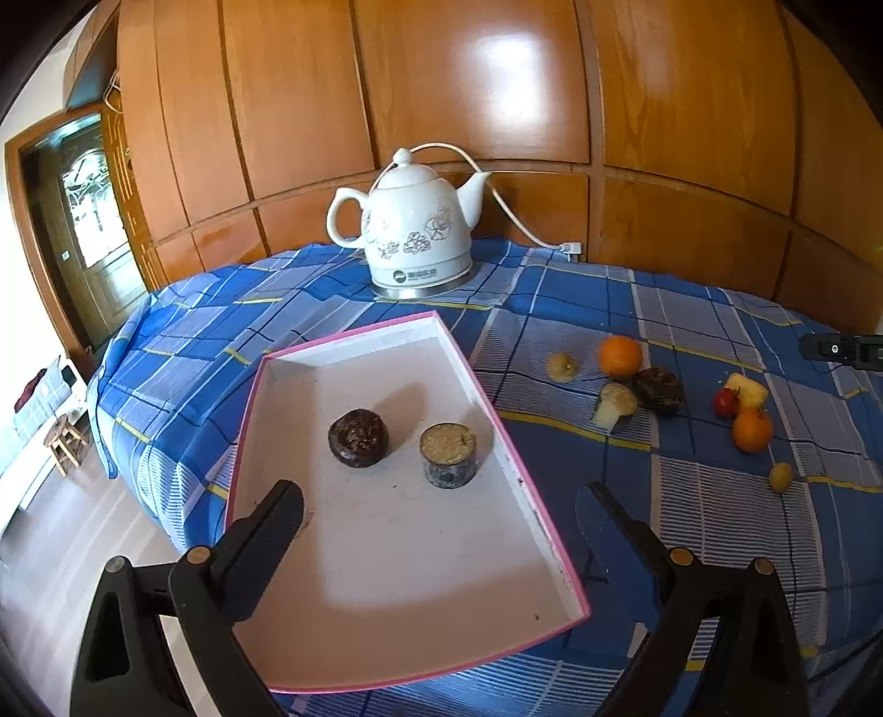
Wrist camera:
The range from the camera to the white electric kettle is 38cm.
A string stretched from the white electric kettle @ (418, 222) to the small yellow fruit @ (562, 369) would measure 25cm.
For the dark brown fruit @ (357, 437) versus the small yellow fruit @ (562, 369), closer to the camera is the dark brown fruit.
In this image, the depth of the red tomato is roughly 22cm.
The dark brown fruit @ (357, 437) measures 4cm across.
